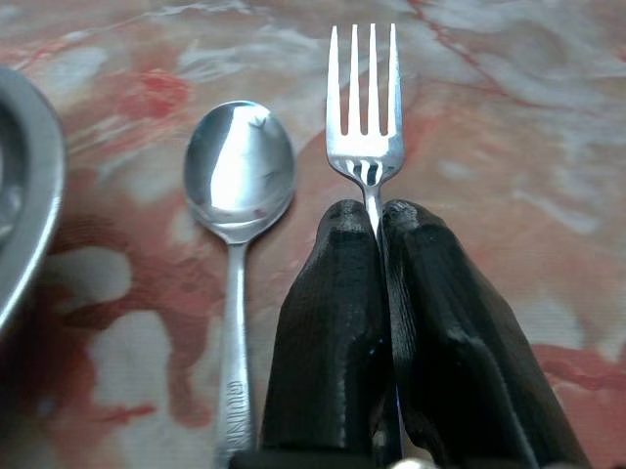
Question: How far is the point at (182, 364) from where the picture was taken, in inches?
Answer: Somewhere near 4.4 in.

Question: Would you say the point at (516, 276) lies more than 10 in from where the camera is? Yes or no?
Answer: no

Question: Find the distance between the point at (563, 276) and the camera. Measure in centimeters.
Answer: The point at (563, 276) sits about 13.2 cm away.

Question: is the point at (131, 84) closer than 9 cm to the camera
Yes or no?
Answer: no

